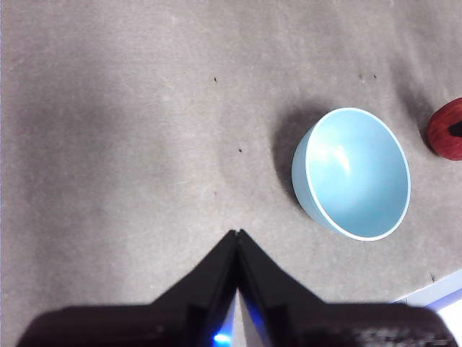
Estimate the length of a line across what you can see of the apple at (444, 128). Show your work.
Physical span: about 6.2 cm
Edges: (444, 105), (444, 156)
Span in pixels = 156 - 105 = 51 px
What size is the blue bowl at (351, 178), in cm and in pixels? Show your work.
Physical span: about 11.7 cm
Edges: (297, 149), (409, 195)
Span in pixels = sqrt((409 - 297)^2 + (195 - 149)^2) = 121 px
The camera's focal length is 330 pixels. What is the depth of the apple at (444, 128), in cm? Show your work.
Distance = focal length * physical span / span in pixels = 330 * 6.2 / 51 = 40.1 cm
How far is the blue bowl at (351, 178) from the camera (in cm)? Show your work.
Distance = focal length * physical span / span in pixels = 330 * 11.7 / 121 = 31.9 cm
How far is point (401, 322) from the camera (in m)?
0.053
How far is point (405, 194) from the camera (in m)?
0.309
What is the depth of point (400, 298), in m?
0.356
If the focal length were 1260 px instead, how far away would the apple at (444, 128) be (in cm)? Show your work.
Distance = focal length * physical span / span in pixels = 1260 * 6.2 / 51 = 153.2 cm
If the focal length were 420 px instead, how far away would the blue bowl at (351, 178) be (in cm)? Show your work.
Distance = focal length * physical span / span in pixels = 420 * 11.7 / 121 = 40.6 cm
